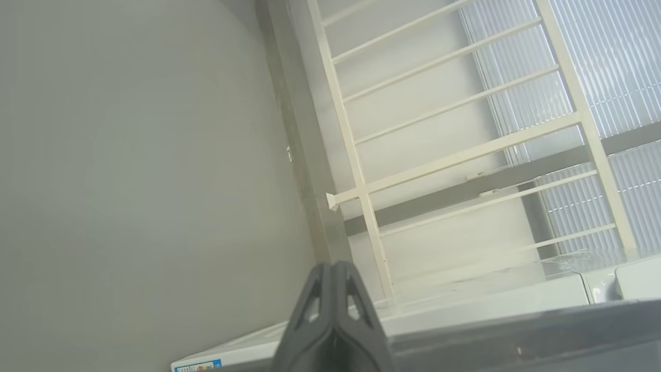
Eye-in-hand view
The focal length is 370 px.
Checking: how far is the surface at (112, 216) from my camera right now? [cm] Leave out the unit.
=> 64.2
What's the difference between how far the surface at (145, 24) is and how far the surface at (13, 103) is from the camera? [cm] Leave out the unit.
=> 34.4
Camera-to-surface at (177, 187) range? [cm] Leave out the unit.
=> 79.9
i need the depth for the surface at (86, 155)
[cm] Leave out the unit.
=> 63.9
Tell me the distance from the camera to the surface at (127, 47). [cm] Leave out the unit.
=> 82.3
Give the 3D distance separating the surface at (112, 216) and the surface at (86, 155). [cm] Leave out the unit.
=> 11.4
